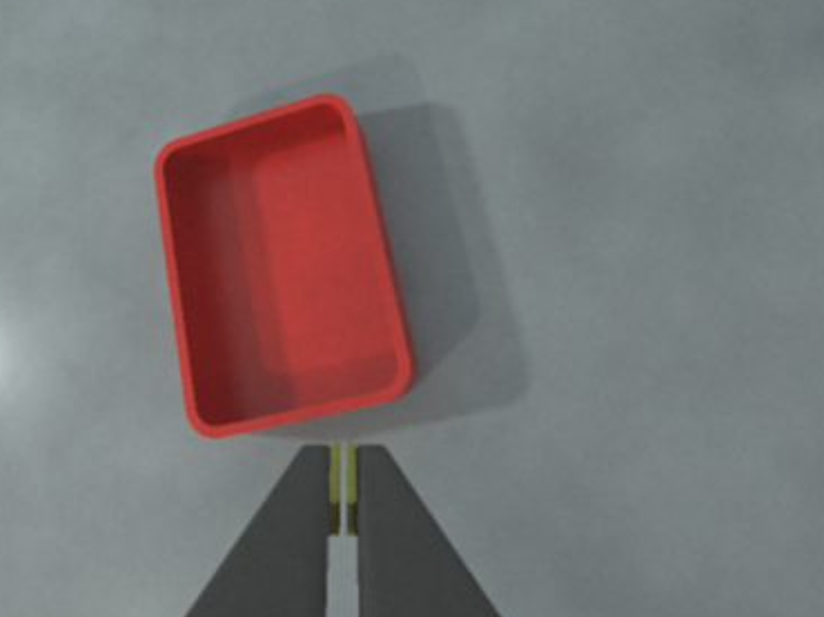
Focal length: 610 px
Q1. Is the tray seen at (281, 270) less than 0.23 metres away from the gripper tips or not? (yes/no)
A1. Yes.

Q2. Give the horizontal offset in the image from the fingertips to point (785, 304). Measure in m. Leave out the unit. Positive means right.
A2. 0.143

Q3. What's the distance from the claw tips to point (742, 85) (m)? Leave out the unit.
A3. 0.197

Q4. Can you confirm the jaws are lined up with point (499, 424) to within 0.03 metres? (yes/no)
A4. No.

Q5. How far forward is point (499, 424), measured from the fingertips along where the gripper points (m)? Leave out the unit.
A5. 0.086

